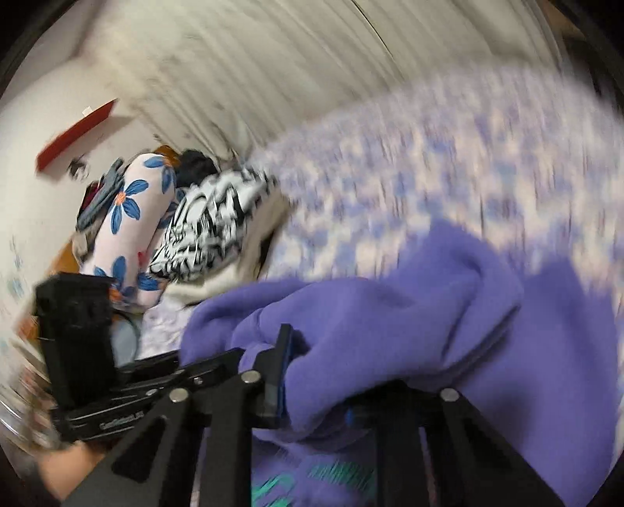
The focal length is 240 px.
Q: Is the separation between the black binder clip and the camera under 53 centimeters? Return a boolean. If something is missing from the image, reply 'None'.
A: None
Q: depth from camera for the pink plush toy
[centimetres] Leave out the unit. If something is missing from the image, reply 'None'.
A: None
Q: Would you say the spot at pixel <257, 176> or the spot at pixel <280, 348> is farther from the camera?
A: spot at pixel <257, 176>
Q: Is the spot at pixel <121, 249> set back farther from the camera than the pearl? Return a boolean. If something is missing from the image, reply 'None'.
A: None
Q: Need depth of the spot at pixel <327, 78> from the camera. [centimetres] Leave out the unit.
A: 90.2
